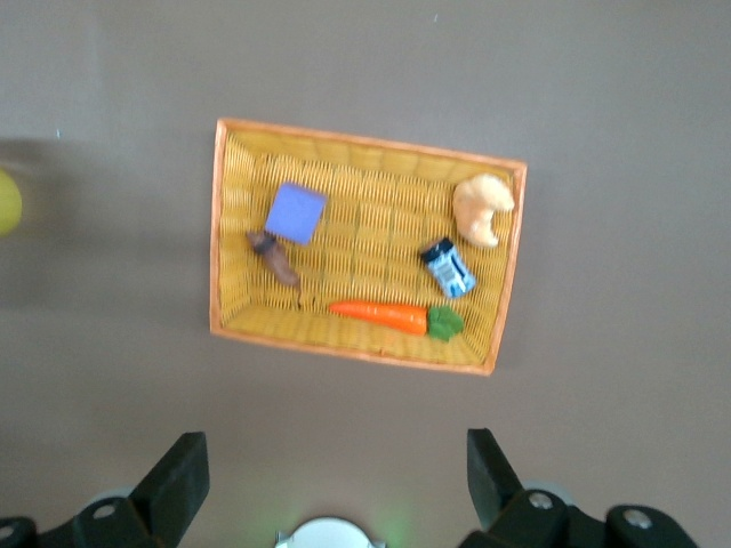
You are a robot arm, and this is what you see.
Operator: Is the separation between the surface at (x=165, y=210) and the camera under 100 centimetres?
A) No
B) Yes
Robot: B)
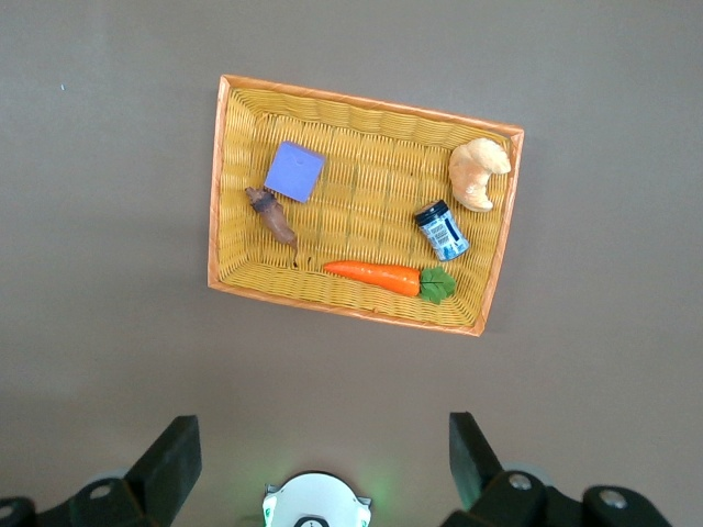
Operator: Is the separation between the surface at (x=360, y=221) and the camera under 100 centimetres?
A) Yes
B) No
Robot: A)
